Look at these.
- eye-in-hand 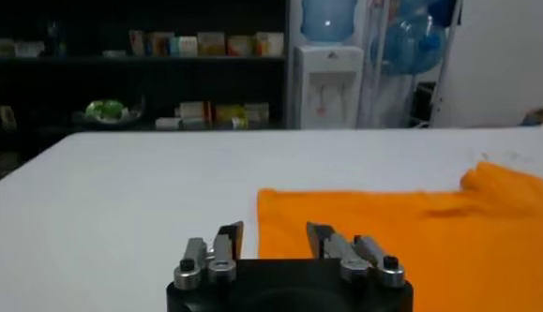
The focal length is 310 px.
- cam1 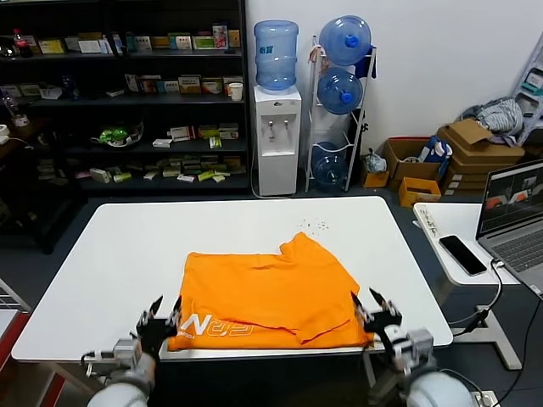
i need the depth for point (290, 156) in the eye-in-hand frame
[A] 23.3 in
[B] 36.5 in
A
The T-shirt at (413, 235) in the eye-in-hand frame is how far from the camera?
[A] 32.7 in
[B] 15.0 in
B
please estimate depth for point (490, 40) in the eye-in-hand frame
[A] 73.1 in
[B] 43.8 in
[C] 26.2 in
A
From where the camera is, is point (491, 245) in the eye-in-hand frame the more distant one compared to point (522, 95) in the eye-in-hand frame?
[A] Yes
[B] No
B
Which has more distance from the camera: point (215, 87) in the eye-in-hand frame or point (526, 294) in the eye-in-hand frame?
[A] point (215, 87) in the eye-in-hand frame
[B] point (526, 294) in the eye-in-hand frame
A
